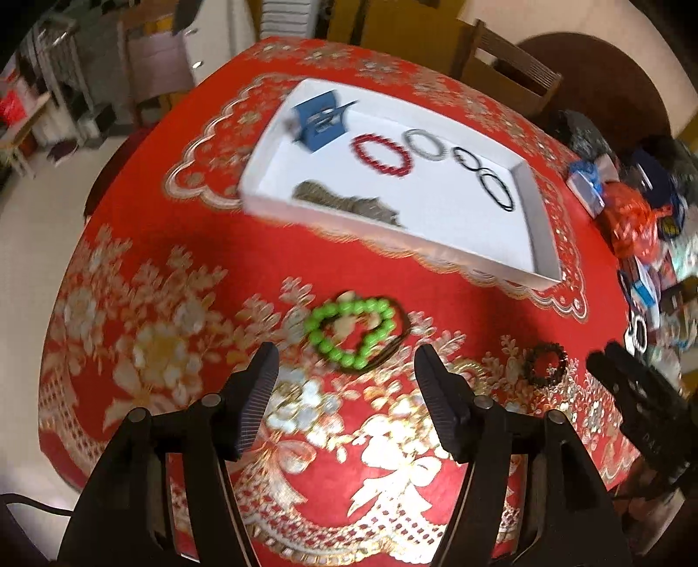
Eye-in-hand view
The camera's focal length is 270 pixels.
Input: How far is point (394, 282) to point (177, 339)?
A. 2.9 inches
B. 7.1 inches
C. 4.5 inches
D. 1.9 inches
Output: B
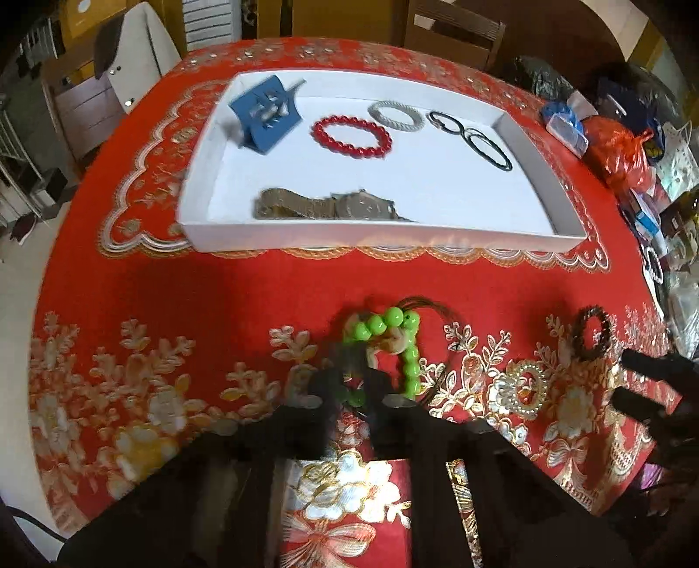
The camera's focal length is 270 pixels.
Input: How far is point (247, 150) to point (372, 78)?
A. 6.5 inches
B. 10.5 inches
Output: A
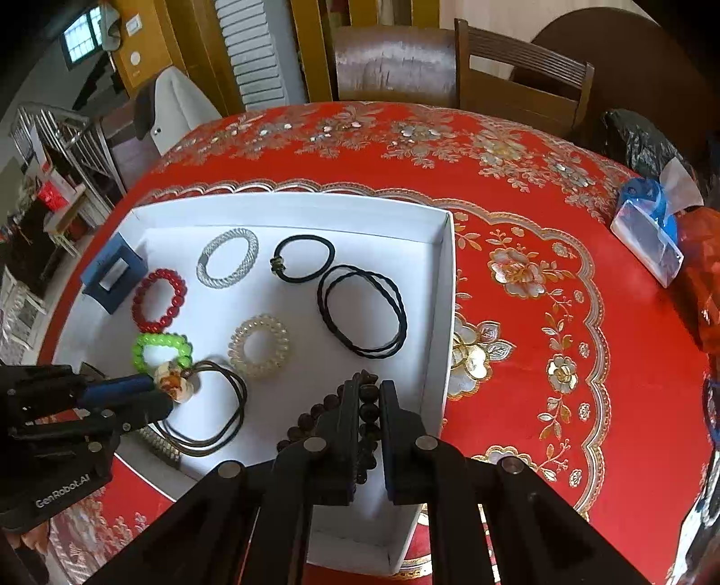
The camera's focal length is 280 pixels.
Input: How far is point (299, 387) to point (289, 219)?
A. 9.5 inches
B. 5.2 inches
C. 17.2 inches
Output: B
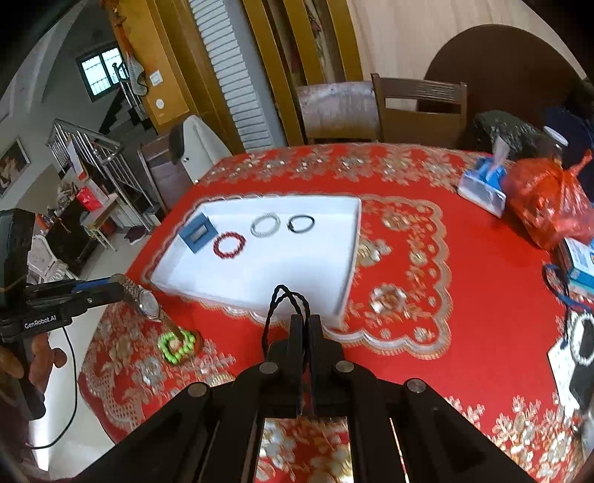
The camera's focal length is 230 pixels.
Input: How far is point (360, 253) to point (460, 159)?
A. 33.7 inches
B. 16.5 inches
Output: B
